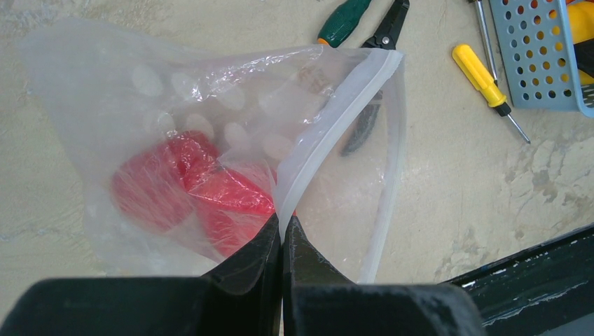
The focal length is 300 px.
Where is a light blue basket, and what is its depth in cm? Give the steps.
Position in the image: (535, 43)
Opposite edges: (504, 67), (573, 51)
Size in pixels = √((573 − 504)² + (67 − 51)²) = 71 px
Real size ≈ 6.5 cm
Distance = focal length × real size ÷ size in pixels = 300 × 6.5 ÷ 71 = 27.5 cm
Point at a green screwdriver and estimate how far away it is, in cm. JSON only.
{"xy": [341, 24], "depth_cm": 28.9}
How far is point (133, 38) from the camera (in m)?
0.287
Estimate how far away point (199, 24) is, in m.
0.294
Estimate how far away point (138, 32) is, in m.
0.287
